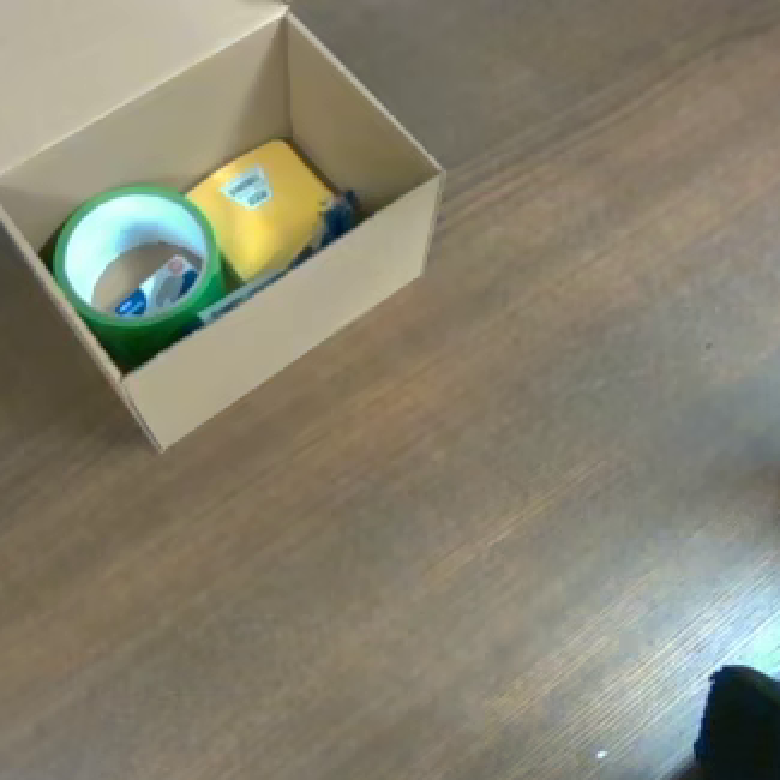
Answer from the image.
Input: gripper moves left: farther from the tape roll @ (135, 217)?
Output: no
Input: Is the lid @ (8, 70) on the right-hand or left-hand side of the tape roll @ (135, 217) in this picture?
Output: left
Input: To bring the lid @ (8, 70) over to the tape roll @ (135, 217), does the robot need to move it down or up in the image?
Output: down
